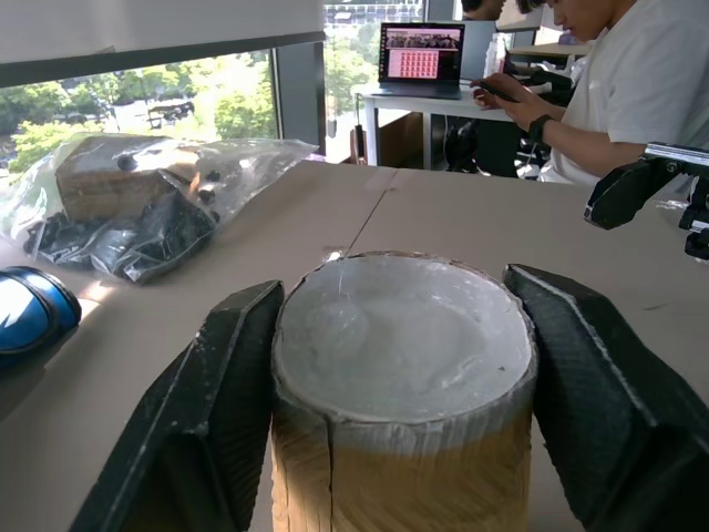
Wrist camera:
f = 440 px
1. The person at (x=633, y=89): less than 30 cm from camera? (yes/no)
no
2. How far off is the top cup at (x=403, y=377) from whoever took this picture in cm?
The top cup at (x=403, y=377) sits 7.7 cm from the camera.
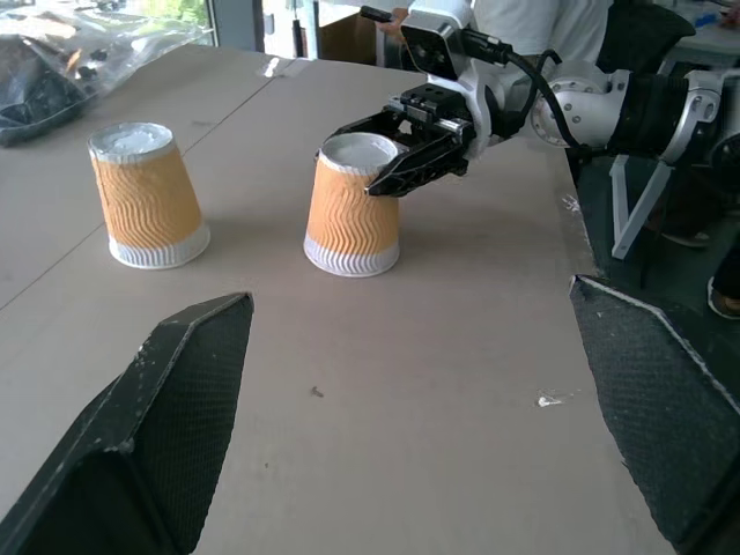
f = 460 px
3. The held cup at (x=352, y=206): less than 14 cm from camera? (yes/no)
no
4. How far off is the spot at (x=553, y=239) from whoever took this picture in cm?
The spot at (x=553, y=239) sits 38.1 cm from the camera.
